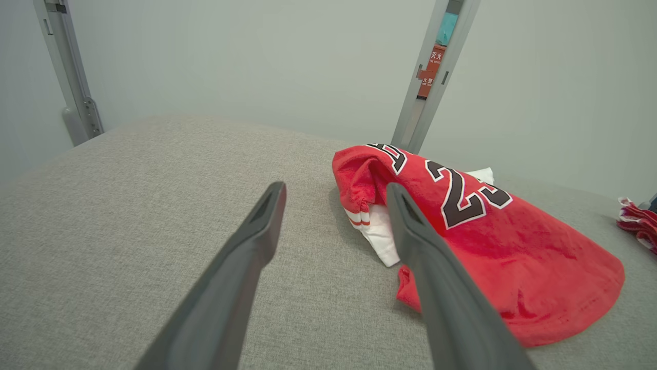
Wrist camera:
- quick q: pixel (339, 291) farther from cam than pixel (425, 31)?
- no
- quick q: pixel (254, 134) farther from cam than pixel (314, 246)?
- yes
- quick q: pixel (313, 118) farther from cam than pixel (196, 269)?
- yes
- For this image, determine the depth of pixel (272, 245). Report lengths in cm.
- 8.2 centimeters
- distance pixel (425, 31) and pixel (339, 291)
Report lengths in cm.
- 67.2 centimeters
